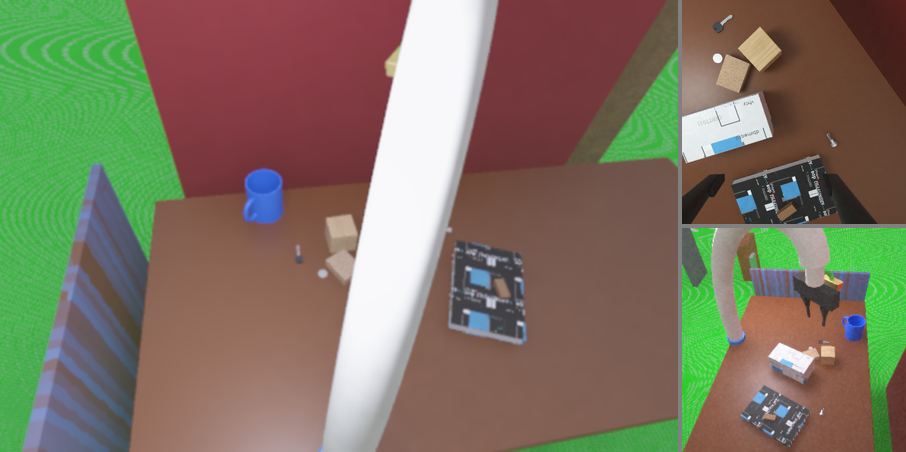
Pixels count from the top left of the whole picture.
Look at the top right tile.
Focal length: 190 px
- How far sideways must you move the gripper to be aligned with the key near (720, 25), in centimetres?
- Close to 13.9 centimetres to the left.
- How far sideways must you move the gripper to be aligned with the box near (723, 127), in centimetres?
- Close to 11.7 centimetres to the left.
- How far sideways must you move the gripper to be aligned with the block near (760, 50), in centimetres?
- Close to 4.7 centimetres to the left.
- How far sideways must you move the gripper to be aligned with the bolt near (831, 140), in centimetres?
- Close to 10.8 centimetres to the right.
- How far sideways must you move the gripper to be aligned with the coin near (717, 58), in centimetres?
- Close to 14.9 centimetres to the left.
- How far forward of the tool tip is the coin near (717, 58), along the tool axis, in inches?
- 13.1 inches from the fingertips.
